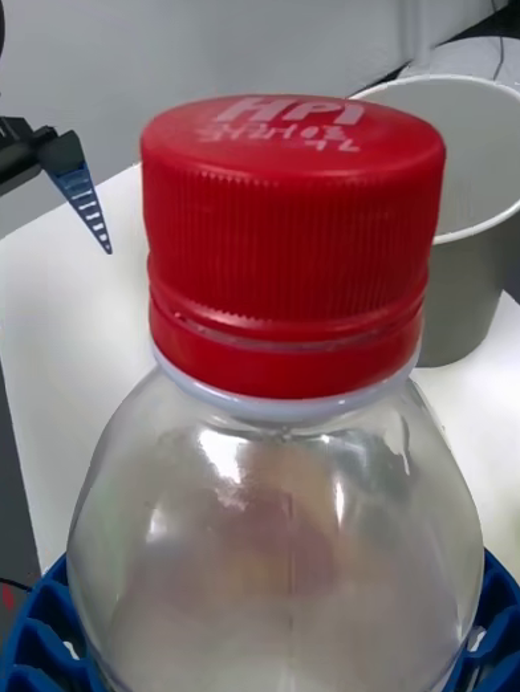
The picture puts point <147, 41> at a depth of 1.6 m.
Point <204, 40> sits 1.7 m from the camera.
From the viewpoint of this photo, point <455, 171> is 0.5 m away.
In camera coordinates, point <49, 153> has a depth of 0.4 m.
The distance between the lens and point <138, 320> is 0.7 m.
Point <271, 85> has a depth from the camera of 1.9 m.
